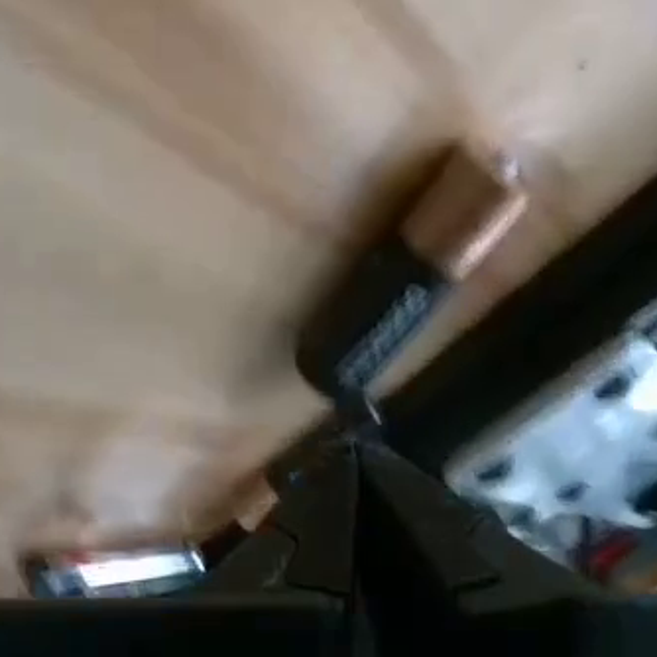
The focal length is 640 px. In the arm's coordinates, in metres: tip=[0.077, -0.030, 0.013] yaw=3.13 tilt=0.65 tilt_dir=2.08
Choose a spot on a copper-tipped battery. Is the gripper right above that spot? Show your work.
Copper-tipped battery: pixel (416, 274)
Going straight down, the gripper lands at: (293, 323)
Offset right in the picture: about 0.021 m
Offset up in the picture: about 0.015 m
Picture right, in the arm's axes = (cos(yaw), sin(yaw)) = (cos(3.13), sin(3.13)) = (-1.000, 0.012)
Picture up, in the arm's axes = (-sin(yaw), cos(yaw)) = (-0.012, -1.000)
Move = offset right * picture right + offset up * picture up = 0.021 * (-1.000, 0.012) + 0.015 * (-0.012, -1.000) = (-0.021, -0.015) m
New position = tip + move = (0.077, -0.030) + (-0.021, -0.015) = (0.056, -0.045) m
Distance to move = sqrt((-0.021)^2 + (-0.015)^2) = 0.026 m
Lined up (within 0.02 m)? 0.026 >= 0.02, so no
